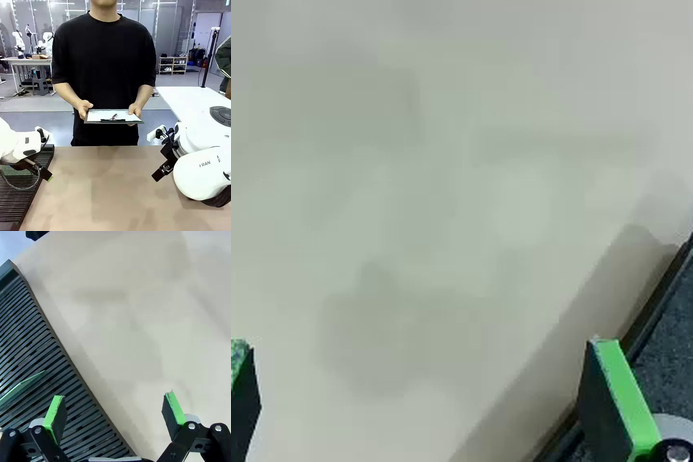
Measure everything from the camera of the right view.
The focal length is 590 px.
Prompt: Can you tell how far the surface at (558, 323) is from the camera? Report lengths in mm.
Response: 272 millimetres from the camera.

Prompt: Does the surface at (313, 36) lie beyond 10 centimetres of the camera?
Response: yes

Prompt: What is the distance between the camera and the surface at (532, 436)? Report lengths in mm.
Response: I'd estimate 266 millimetres.

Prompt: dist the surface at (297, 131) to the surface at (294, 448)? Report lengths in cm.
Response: Straight line: 14.1 centimetres.

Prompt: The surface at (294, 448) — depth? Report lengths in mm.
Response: The camera is 238 millimetres from the surface at (294, 448).

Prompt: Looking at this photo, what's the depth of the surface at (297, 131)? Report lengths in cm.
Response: 24.6 centimetres, roughly.

